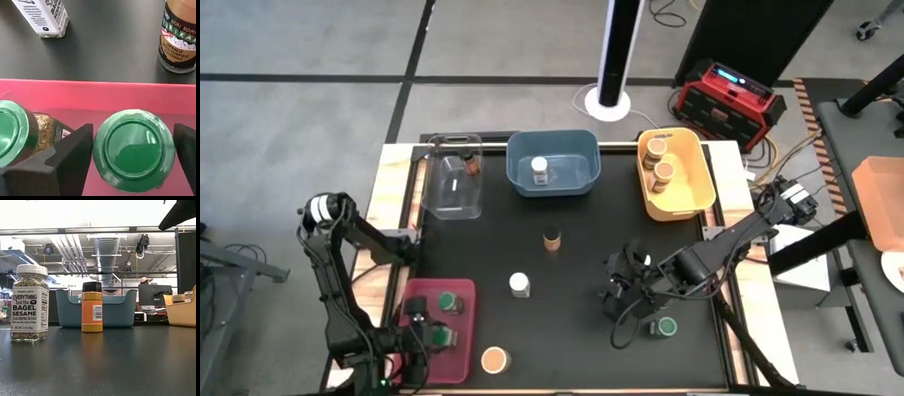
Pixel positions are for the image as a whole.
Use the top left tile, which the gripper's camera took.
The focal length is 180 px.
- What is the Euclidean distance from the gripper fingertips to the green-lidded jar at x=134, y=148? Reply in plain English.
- Straight-line range from the fingertips to the green-lidded jar at x=134, y=148: 23 mm.
